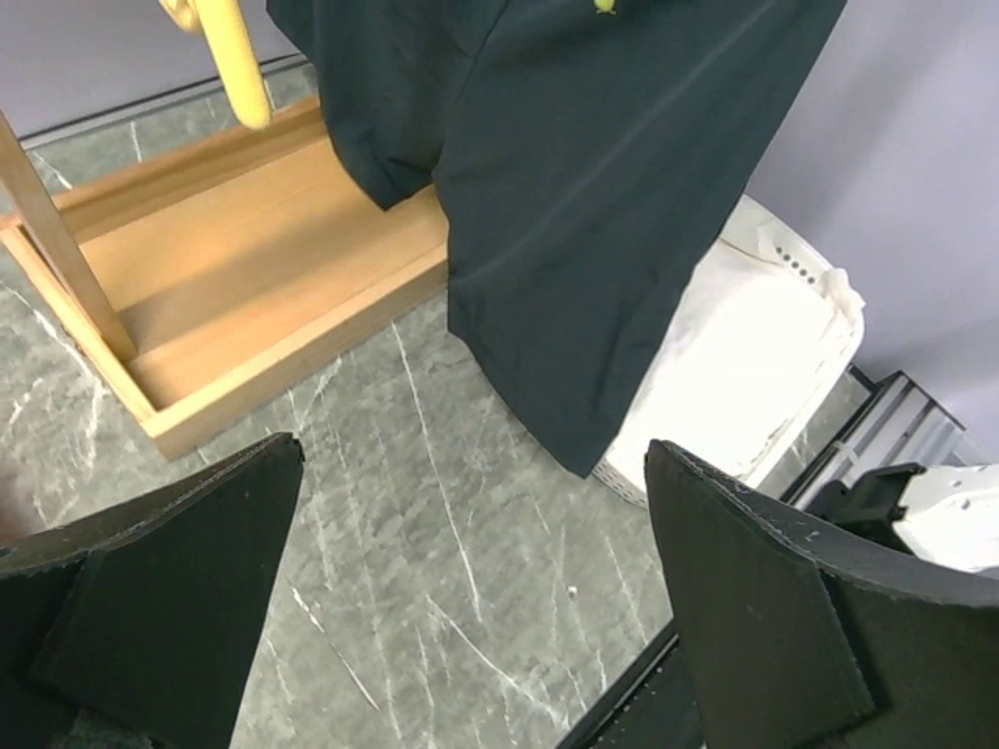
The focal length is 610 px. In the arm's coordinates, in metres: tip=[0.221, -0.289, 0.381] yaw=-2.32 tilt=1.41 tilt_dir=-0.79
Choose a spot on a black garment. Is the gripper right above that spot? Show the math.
Black garment: pixel (598, 175)
Going straight down, the gripper lands at: (372, 636)
Gap right in the picture ≈ 0.091 m
Gap up in the picture ≈ 0.232 m
Picture right, in the arm's axes = (cos(yaw), sin(yaw)) = (cos(-2.32), sin(-2.32)) = (-0.681, -0.732)
Picture up, in the arm's axes = (-sin(yaw), cos(yaw)) = (0.732, -0.681)
Move = gap right · picture right + gap up · picture up = 0.091 · (-0.681, -0.732) + 0.232 · (0.732, -0.681) = (0.108, -0.225) m
Goal = tip + move = (0.221, -0.289) + (0.108, -0.225) = (0.329, -0.514) m
Distance to move = √(0.108² + (-0.225)²) = 0.250 m
Lined up (within 0.02 m)? 0.250 ≥ 0.02, so no
